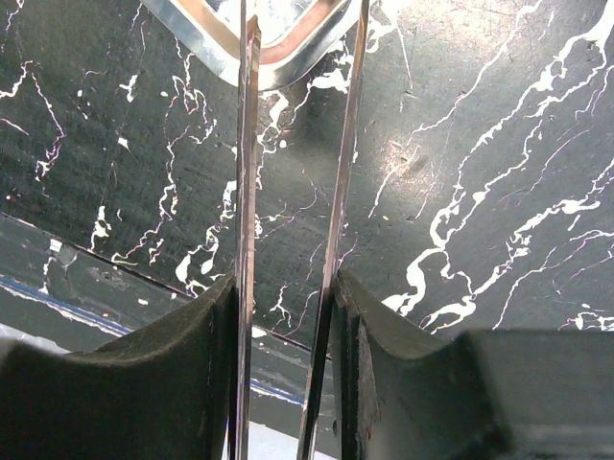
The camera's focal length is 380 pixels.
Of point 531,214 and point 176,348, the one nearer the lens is point 176,348.
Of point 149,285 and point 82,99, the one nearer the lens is point 82,99.
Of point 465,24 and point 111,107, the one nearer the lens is point 465,24.
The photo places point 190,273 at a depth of 28.1 cm.
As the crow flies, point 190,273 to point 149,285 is 4.0 cm.
